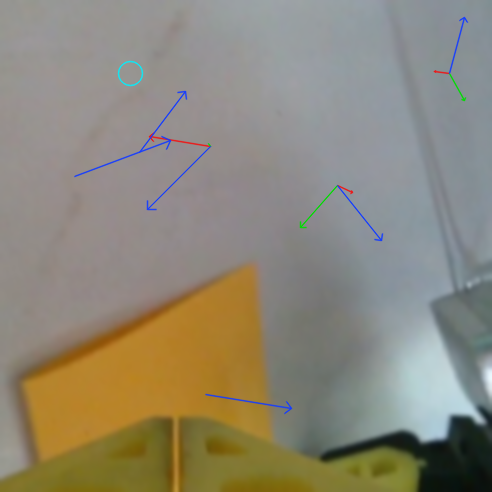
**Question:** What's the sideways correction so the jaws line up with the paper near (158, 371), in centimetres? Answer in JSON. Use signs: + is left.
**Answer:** {"left_cm": 0.5}

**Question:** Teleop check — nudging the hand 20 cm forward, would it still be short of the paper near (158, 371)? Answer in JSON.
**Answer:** {"answer": false}

